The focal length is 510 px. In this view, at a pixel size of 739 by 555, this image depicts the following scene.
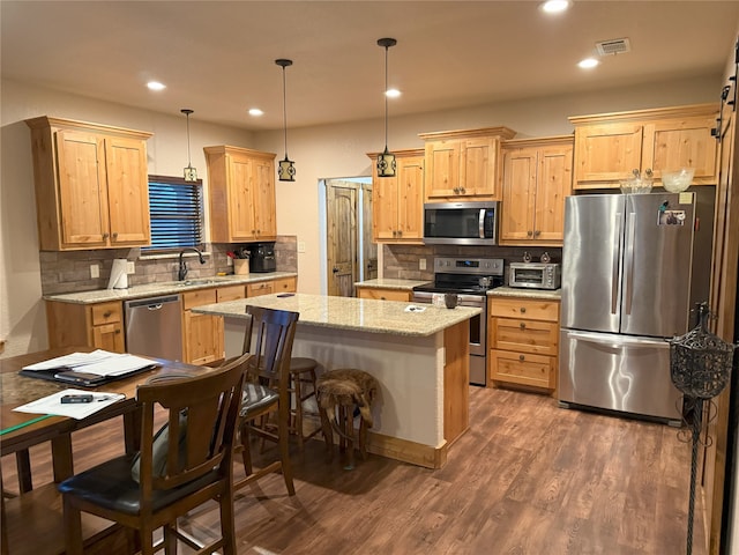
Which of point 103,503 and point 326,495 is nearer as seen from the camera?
point 103,503

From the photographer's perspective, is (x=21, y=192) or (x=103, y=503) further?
(x=21, y=192)

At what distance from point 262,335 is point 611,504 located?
7.05 feet

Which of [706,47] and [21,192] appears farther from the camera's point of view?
[21,192]

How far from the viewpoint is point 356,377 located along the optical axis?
3.13 m

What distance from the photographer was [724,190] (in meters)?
2.59

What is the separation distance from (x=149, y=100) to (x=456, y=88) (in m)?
2.87

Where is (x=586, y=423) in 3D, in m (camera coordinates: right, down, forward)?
(1.66, 1.12, 3.91)

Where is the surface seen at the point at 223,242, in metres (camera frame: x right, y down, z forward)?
(-1.70, -0.41, 5.92)

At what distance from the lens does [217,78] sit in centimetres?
411

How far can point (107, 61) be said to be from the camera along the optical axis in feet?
12.1

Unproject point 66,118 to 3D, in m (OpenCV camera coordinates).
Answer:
(-2.66, -1.40, 4.48)

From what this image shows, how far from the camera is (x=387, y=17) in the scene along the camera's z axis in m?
2.96

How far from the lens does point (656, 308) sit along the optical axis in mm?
3820

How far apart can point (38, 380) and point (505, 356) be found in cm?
364

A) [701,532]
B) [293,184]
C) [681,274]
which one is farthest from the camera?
[293,184]

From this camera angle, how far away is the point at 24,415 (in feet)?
5.91

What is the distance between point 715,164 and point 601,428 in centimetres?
217

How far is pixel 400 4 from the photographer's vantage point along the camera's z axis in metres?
2.78

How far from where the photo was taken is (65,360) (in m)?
2.46

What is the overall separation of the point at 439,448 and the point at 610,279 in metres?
1.95

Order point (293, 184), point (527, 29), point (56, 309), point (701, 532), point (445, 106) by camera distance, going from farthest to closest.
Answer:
1. point (293, 184)
2. point (445, 106)
3. point (56, 309)
4. point (527, 29)
5. point (701, 532)

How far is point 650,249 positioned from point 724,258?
1.67m
